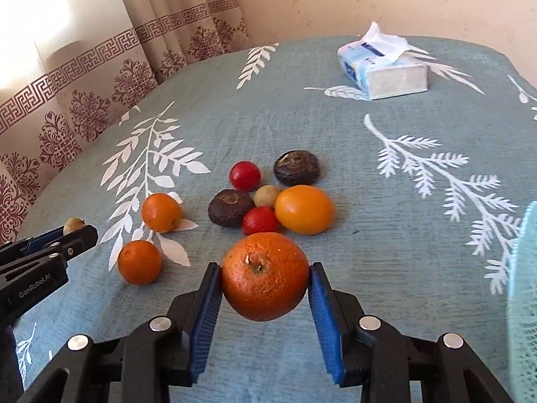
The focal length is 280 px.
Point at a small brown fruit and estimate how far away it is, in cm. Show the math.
Pixel: (228, 207)
Opposite edges: (217, 224), (242, 191)
Size in pixels = √((242 − 217)² + (224 − 191)²) = 41 px
Real size ≈ 3.6 cm
Depth = focal length × real size ÷ size in pixels = 280 × 3.6 ÷ 41 = 24.6 cm
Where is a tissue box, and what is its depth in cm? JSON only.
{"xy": [381, 76], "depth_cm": 30.7}
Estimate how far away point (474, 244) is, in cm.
16.2
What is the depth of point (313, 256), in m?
0.200
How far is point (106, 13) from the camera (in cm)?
47.6
